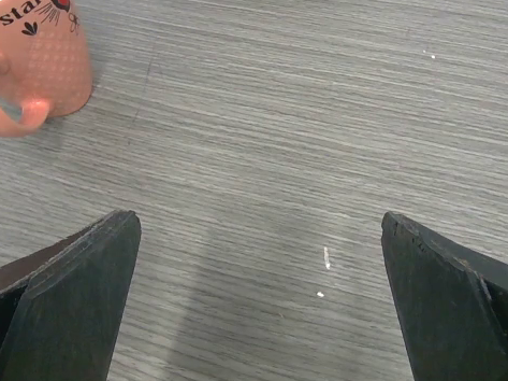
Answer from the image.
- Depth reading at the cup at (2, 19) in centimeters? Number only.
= 17.0
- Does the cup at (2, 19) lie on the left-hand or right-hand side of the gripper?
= left
